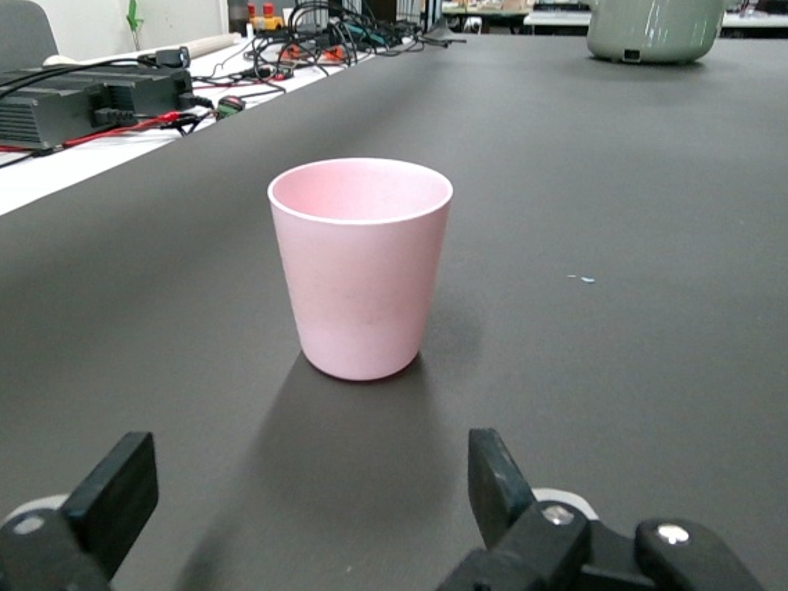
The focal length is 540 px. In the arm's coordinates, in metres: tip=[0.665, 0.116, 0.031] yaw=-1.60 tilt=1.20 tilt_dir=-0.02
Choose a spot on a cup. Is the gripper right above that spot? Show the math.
Cup: at (364, 301)
Spot straight below the gripper: (320, 521)
Error right in the picture ≈ 0.017 m
Error up in the picture ≈ 0.062 m
Picture right, in the arm's axes = (cos(yaw), sin(yaw)) = (cos(-1.60), sin(-1.60)) = (-0.029, -1.000)
Picture up, in the arm's axes = (-sin(yaw), cos(yaw)) = (1.000, -0.029)
Move = error right × picture right + error up × picture up = 0.017 × (-0.029, -1.000) + 0.062 × (1.000, -0.029) = (0.062, -0.019) m
Target = tip + move = (0.665, 0.116) + (0.062, -0.019) = (0.727, 0.097) m
Distance to move = √(0.062² + (-0.019)²) = 0.065 m
Lined up (within 0.02 m)? 0.065 ≥ 0.02, so no
